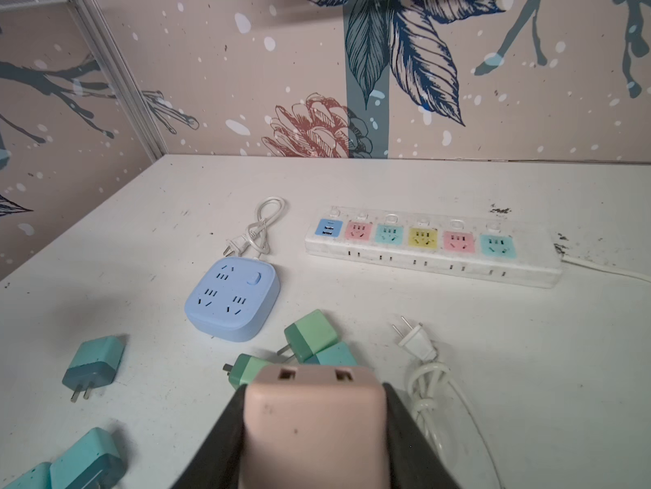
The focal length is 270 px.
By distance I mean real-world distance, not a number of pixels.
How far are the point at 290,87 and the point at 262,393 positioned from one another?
616mm

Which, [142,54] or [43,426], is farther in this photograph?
[142,54]

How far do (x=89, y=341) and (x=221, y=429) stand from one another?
35.0cm

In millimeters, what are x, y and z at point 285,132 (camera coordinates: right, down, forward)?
(-95, -249, 642)

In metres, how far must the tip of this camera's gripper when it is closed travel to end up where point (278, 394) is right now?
0.024

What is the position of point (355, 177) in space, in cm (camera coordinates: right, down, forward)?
(5.8, -12.4, 53.7)

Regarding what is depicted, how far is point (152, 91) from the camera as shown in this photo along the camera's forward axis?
0.667 m

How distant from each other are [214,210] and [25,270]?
331mm

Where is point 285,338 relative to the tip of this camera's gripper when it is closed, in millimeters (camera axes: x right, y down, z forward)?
(-42, 52, 222)

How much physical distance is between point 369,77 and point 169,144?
57.9 cm

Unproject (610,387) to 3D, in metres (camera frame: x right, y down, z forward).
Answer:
(0.249, 0.117, 0.251)

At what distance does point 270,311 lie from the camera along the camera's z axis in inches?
13.43

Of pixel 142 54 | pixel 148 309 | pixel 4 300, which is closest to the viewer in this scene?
pixel 148 309

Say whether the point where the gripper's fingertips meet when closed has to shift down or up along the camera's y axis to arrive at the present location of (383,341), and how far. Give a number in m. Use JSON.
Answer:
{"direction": "down", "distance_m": 0.049}

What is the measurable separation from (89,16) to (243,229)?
0.573 meters

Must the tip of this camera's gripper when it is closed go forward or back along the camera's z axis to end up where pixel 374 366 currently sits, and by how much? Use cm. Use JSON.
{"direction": "forward", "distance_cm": 18.8}

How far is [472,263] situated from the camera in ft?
1.077

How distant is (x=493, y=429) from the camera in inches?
9.37

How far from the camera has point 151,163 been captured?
76.7 cm

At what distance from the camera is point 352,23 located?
1.585 ft

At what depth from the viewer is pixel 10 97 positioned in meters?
0.482

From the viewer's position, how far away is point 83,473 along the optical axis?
22.1 centimetres

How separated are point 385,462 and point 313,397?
0.024 m

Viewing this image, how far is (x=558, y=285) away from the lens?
0.326 m

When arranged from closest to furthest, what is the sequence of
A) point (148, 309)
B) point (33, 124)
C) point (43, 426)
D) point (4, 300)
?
point (43, 426) → point (148, 309) → point (4, 300) → point (33, 124)

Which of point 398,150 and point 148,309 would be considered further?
point 398,150
